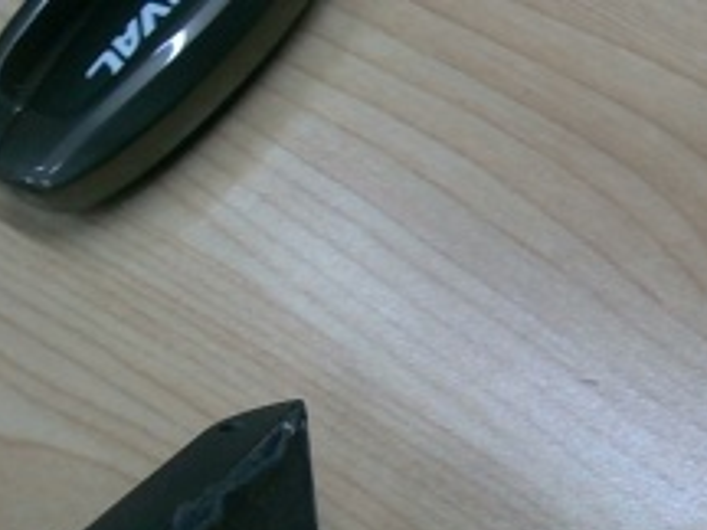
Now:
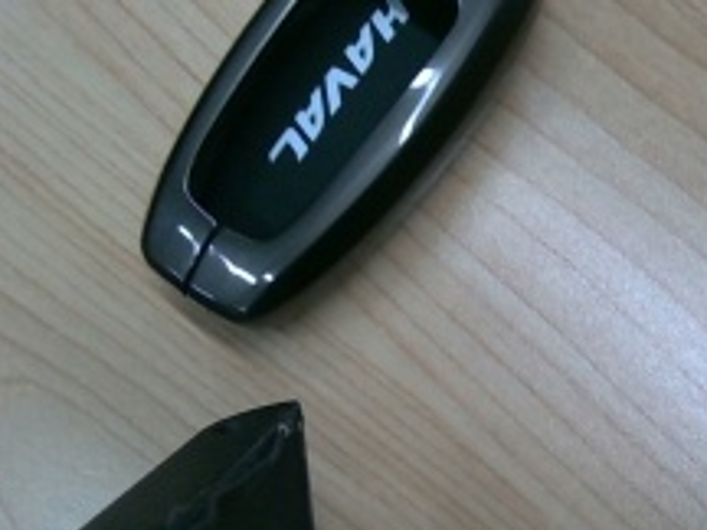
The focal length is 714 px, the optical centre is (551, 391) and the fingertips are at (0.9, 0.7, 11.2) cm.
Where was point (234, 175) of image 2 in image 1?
[43, 79]
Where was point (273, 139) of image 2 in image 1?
[90, 60]
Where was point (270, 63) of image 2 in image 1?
out of view
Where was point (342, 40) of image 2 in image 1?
out of view
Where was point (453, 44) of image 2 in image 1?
out of view
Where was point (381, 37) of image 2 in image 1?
out of view
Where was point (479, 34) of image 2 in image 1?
out of view
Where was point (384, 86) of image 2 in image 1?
[192, 9]
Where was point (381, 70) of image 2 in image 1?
out of view
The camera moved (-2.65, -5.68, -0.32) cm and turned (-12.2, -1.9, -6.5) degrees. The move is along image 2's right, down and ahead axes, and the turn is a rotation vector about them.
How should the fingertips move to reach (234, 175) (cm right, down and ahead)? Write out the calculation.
In image 1: (43, 79)
Lens distortion: small
With the camera's turn undone = (43, 79) rotated by (12.2, 1.9, 6.5) degrees = (63, -178)
Shift in y = -178 - 175 = -353 px
Pixels from centre = -178 - 391 = -569 px
Depth = (focal length * move down - pixels from centre * move ahead) / shift = (714 * (-5.68) - (-569) * (-0.32)) / (-353) = (-4055.52 - 182.08) / (-353) = -4237.6 / (-353) = 12.0 cm
Right of the camera = (x - centre x) * depth / focal length = (234 - 551) * 12.0 / 714 = -5.3 cm
Down from the camera = (y - centre y) * depth / focal length = (175 - 391) * 12.0 / 714 = -3.6 cm
Offset = (right, down, depth) - fingertips = (-5.3, -3.6, 12.0) - (0.9, 0.7, 11.2) = (-6.2, -4.3, 0.8) cm
Is that point where the fingertips would close? no
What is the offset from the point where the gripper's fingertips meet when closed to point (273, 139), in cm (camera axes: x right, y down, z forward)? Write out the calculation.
In image 1: (90, 60)
Lens distortion: small
With the camera's turn undone = (90, 60) rotated by (12.2, 1.9, 6.5) degrees = (114, -197)
Shift in y = -197 - 139 = -336 px
Pixels from centre = -197 - 391 = -588 px
Depth = (focal length * move down - pixels from centre * move ahead) / shift = (714 * (-5.68) - (-588) * (-0.32)) / (-336) = (-4055.52 - 188.16) / (-336) = -4243.68 / (-336) = 12.6 cm
Right of the camera = (x - centre x) * depth / focal length = (273 - 551) * 12.6 / 714 = -4.9 cm
Down from the camera = (y - centre y) * depth / focal length = (139 - 391) * 12.6 / 714 = -4.4 cm
Offset = (right, down, depth) - fingertips = (-4.9, -4.4, 12.6) - (0.9, 0.7, 11.2) = (-5.8, -5.1, 1.4) cm
Is that point where the fingertips would close? no
